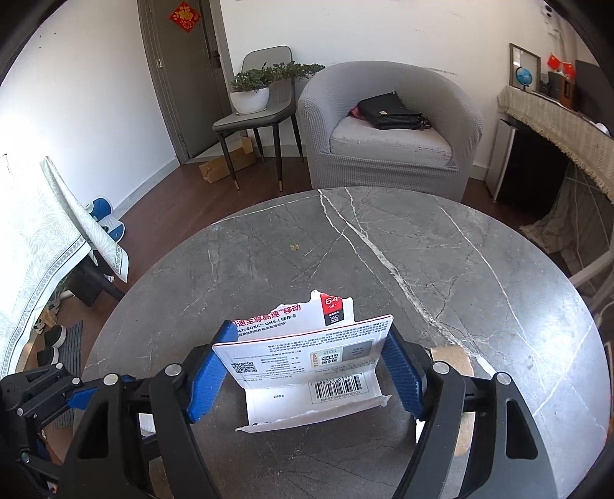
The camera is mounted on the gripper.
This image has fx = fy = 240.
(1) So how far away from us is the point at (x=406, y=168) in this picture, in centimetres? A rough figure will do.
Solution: 79 centimetres
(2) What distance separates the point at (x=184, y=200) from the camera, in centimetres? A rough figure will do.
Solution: 140 centimetres
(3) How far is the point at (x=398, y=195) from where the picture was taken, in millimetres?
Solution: 232 millimetres
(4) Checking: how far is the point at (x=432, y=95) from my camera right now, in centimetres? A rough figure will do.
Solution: 77 centimetres
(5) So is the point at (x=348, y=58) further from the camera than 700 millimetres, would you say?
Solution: yes
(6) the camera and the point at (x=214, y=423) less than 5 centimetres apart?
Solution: no
